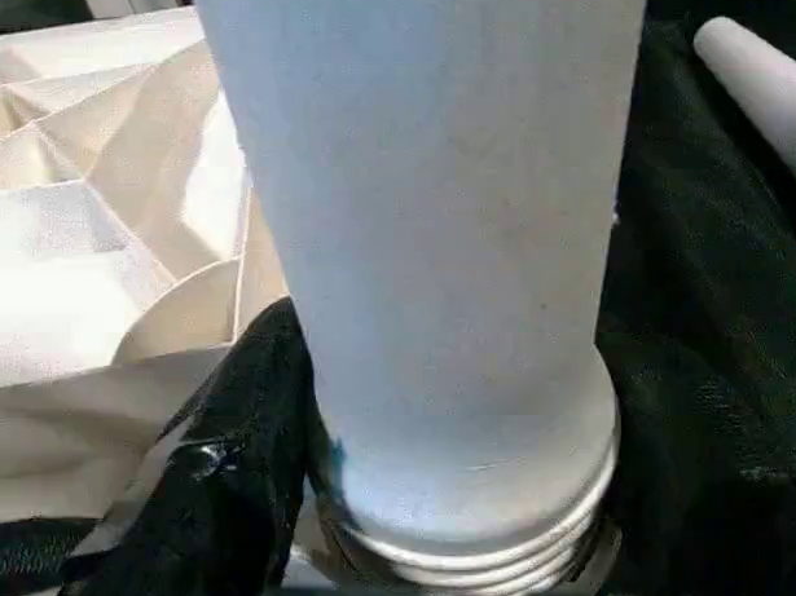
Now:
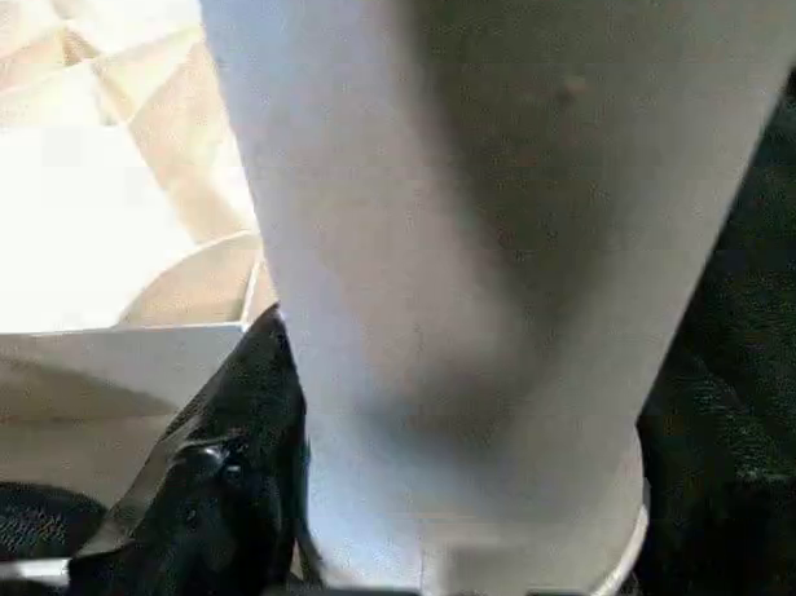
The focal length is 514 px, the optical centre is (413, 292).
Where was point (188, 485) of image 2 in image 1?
on the gripper
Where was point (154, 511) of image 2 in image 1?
on the gripper
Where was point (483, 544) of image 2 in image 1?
out of view
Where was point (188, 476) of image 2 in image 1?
on the gripper
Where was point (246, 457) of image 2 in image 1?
on the gripper
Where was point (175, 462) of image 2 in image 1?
on the gripper
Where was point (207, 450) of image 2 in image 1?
on the gripper
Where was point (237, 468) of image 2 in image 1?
on the gripper
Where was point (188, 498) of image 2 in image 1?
on the gripper
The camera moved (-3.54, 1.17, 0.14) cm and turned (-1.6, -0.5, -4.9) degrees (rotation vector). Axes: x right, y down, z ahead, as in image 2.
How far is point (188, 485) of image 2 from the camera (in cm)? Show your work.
Match in image 1: it moves with the camera, so can't triangulate
Estimated depth ≈ 6.0 cm
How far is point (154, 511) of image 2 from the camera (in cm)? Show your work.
Match in image 1: it moves with the camera, so can't triangulate
Estimated depth ≈ 5.7 cm
